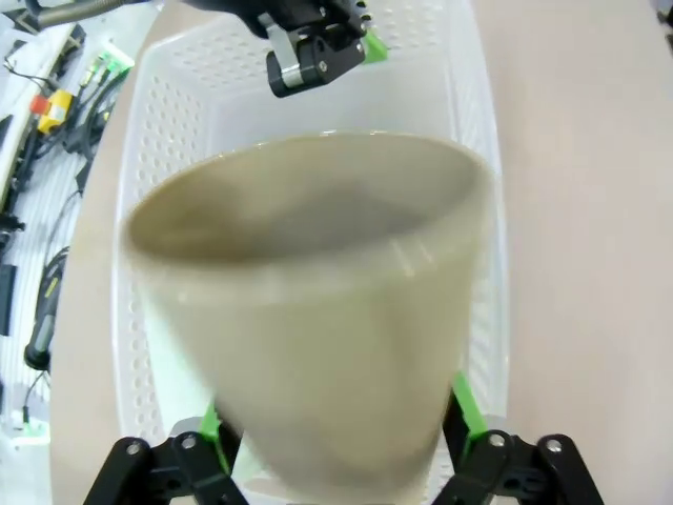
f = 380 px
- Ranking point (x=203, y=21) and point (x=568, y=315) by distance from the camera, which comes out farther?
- point (x=203, y=21)
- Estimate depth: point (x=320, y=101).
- 28.1 cm
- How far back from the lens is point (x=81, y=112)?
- 55.7 cm
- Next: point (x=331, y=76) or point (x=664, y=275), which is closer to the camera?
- point (x=331, y=76)
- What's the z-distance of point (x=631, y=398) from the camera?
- 18.3 cm
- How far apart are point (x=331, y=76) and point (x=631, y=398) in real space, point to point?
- 25.6 cm
